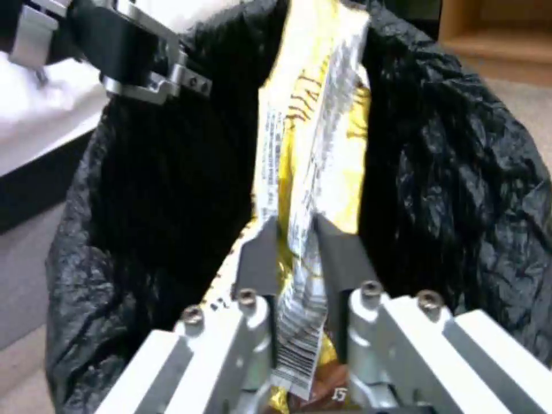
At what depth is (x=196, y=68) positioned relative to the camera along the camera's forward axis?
23.3cm

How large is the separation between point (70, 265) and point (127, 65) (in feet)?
0.304

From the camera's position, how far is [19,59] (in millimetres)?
147

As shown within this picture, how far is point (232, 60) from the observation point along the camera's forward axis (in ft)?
0.797

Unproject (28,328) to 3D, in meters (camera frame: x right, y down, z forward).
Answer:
(-0.482, 0.181, 0.546)

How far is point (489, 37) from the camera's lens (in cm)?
97.9

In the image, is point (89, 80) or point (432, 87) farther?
point (89, 80)

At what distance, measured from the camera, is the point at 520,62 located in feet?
2.826

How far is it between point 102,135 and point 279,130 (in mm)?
138

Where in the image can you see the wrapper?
(314, 144)

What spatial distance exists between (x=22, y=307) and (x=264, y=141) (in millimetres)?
638

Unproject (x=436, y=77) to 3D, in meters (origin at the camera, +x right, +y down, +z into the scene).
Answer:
(0.104, -0.062, 0.183)

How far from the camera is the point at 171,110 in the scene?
0.754ft

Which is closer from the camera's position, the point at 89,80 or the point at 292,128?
the point at 292,128

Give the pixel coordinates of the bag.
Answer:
[459, 173]

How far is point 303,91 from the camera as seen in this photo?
13.2 cm

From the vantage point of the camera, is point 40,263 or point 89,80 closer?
point 89,80

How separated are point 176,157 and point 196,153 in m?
0.019

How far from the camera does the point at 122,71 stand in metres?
0.157
